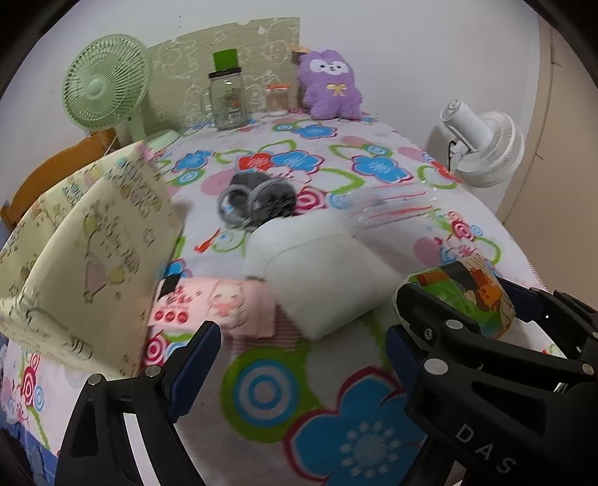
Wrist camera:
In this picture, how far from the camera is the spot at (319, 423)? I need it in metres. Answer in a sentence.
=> The spot at (319, 423) has a depth from the camera of 0.099 metres.
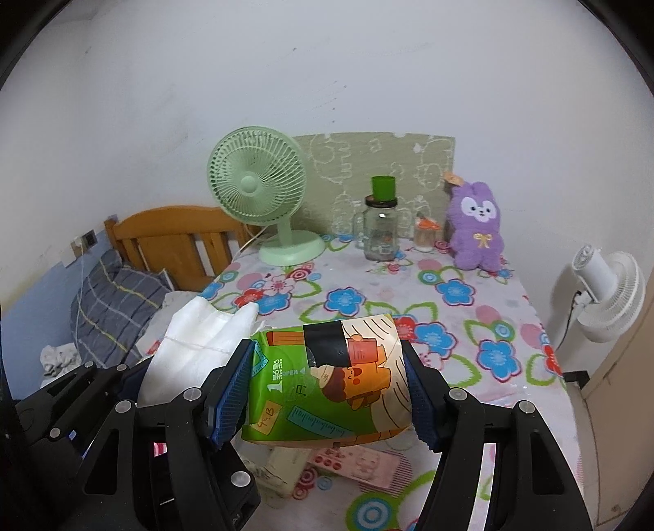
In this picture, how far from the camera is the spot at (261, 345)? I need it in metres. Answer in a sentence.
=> The spot at (261, 345) has a depth from the camera of 0.111 metres.
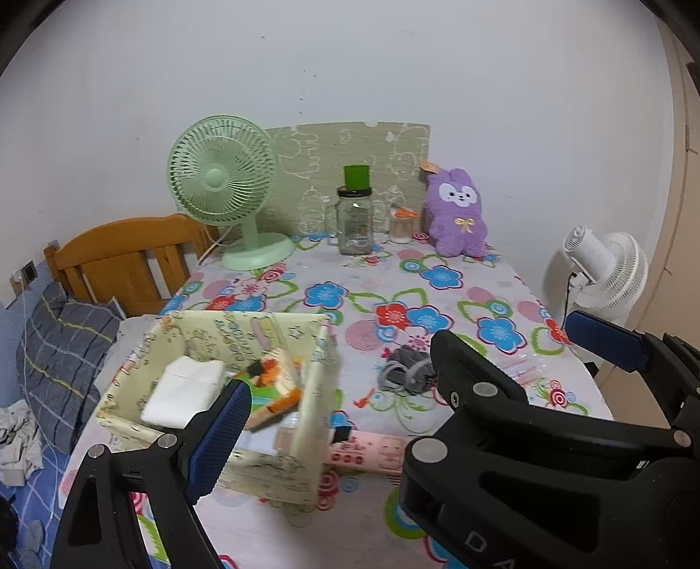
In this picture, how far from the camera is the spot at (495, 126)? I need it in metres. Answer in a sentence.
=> The spot at (495, 126) has a depth from the camera of 0.564 metres.
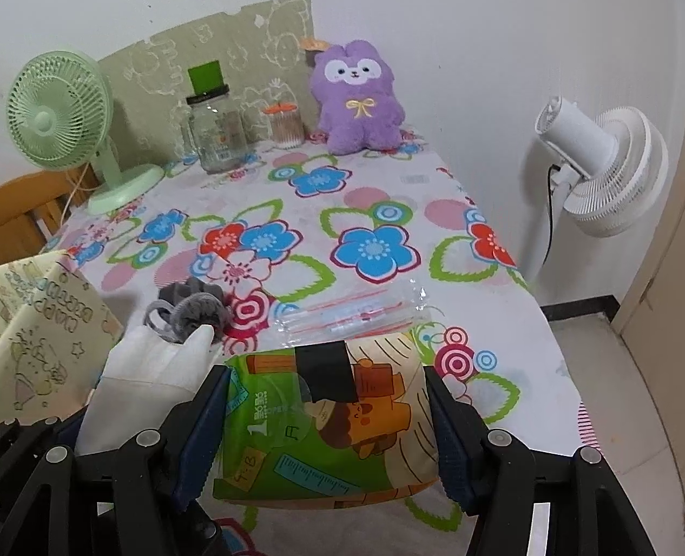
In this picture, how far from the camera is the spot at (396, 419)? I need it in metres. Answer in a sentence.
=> The spot at (396, 419) has a depth from the camera of 0.093 metres.
